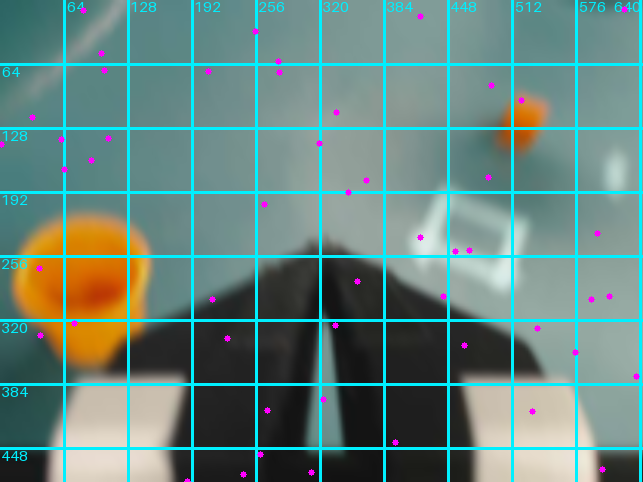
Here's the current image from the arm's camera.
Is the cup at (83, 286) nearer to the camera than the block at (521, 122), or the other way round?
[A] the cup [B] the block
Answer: [A]
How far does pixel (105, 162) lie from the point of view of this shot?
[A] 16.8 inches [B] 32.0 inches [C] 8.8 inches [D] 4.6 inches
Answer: [A]
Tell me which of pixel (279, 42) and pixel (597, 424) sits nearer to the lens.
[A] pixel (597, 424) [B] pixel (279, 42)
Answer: [A]
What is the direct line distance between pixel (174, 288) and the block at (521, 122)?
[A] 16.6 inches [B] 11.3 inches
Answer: [B]
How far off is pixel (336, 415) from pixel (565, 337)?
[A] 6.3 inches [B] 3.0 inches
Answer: [A]
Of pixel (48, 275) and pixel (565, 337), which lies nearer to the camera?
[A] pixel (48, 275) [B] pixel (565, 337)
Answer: [A]
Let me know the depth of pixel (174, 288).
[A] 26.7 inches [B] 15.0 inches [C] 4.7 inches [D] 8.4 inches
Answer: [B]
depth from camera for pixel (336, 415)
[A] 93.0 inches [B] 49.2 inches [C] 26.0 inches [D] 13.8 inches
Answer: [D]
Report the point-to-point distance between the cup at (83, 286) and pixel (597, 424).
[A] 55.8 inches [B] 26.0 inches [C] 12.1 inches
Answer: [C]
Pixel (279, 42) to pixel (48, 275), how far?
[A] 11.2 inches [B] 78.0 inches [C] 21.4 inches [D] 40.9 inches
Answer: [A]
